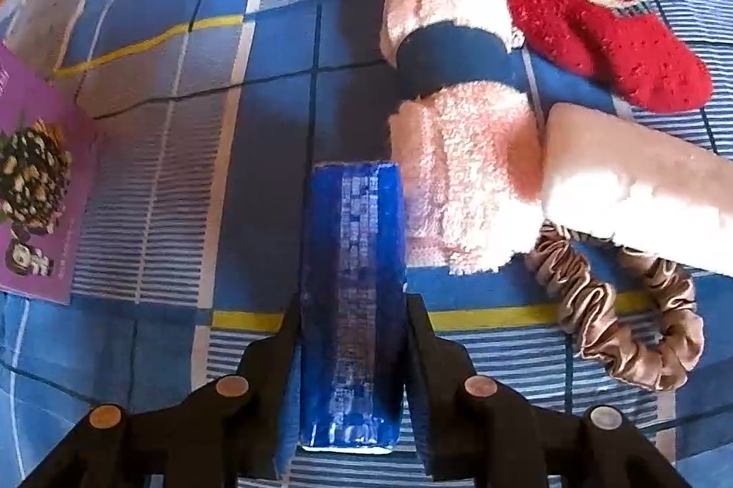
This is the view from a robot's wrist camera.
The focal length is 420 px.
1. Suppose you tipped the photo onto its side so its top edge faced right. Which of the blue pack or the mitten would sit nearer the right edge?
The mitten
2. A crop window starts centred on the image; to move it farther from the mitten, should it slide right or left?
Left
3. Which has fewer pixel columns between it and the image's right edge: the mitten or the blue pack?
The mitten
